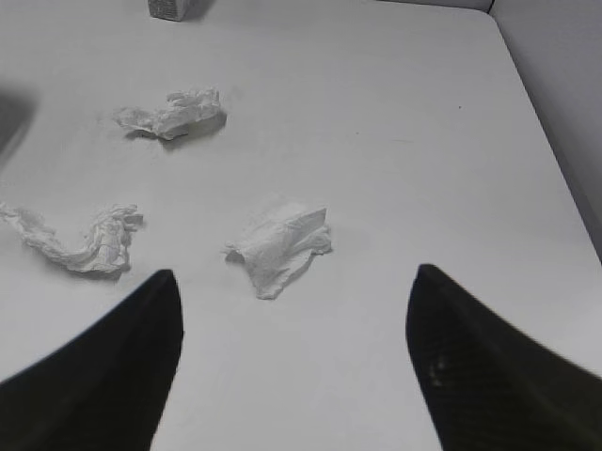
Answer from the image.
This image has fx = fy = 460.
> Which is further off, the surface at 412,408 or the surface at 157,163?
surface at 157,163
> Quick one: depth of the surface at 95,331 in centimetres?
8.8
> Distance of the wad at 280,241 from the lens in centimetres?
36.2
